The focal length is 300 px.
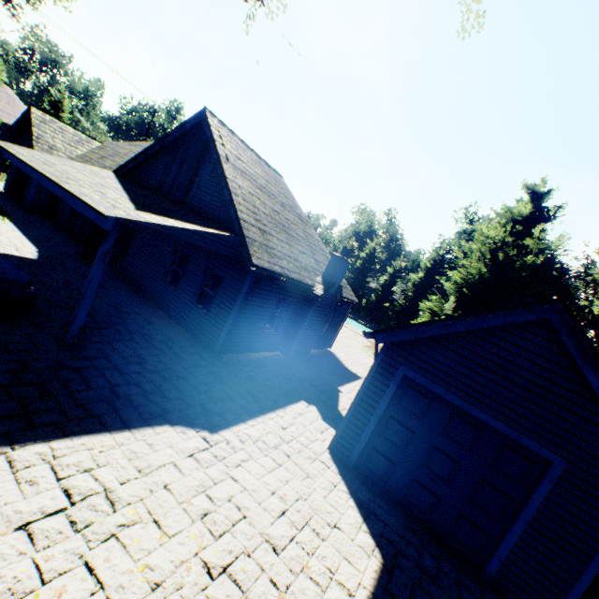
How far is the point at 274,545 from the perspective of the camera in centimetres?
476

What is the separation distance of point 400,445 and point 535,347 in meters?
3.72

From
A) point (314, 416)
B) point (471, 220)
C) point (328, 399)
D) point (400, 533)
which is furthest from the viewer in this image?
point (471, 220)

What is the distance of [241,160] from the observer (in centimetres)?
1224

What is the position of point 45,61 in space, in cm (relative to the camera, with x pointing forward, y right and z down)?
(7762, -6586, -6174)

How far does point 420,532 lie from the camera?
6664 millimetres

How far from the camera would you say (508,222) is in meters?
35.7

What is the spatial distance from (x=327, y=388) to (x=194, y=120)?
12.0m

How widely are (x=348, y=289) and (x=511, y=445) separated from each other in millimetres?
12494

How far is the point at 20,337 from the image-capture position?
21.7 ft

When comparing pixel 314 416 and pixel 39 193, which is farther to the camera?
pixel 39 193

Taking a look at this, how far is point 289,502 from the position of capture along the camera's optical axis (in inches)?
226

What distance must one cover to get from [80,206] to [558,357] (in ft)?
36.3

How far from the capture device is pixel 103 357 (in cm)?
729

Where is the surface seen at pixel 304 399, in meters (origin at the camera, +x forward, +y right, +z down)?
(10.37, 0.18, 3.45)

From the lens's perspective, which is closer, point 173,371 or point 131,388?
point 131,388

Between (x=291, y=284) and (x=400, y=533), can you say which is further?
(x=291, y=284)

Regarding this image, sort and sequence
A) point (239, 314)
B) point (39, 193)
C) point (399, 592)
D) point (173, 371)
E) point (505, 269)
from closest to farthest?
point (399, 592) → point (173, 371) → point (239, 314) → point (39, 193) → point (505, 269)

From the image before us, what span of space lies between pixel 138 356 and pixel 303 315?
23.4ft

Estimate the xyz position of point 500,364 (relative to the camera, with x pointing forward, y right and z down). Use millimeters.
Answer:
(6496, 4354, 1411)

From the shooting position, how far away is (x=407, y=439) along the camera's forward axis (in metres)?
7.23

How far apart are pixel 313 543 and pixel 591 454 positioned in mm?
5458

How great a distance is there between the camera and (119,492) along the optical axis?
4402 mm
